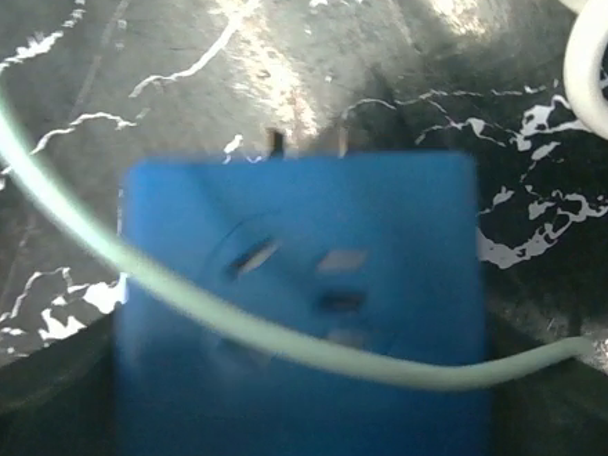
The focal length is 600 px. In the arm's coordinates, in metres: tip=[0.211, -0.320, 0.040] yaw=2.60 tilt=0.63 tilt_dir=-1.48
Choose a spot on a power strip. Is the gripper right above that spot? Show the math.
Power strip: pixel (328, 242)
Where the gripper would land: (305, 299)
Gap right in the image ≈ 0.022 m
Gap up in the image ≈ 0.034 m
Image right, in the arm's axes = (cos(yaw), sin(yaw)) = (cos(2.60), sin(2.60)) = (-0.857, 0.516)
Image up, in the arm's axes = (-sin(yaw), cos(yaw)) = (-0.516, -0.857)
Move = gap right * image right + gap up * image up = 0.022 * (-0.857, 0.516) + 0.034 * (-0.516, -0.857) = (-0.036, -0.018) m
Goal = tip + move = (0.211, -0.320) + (-0.036, -0.018) = (0.175, -0.338) m
Length of the move = sqrt((-0.036)^2 + (-0.018)^2) = 0.040 m
Lined up (within 0.02 m)? 0.040 >= 0.02, so no
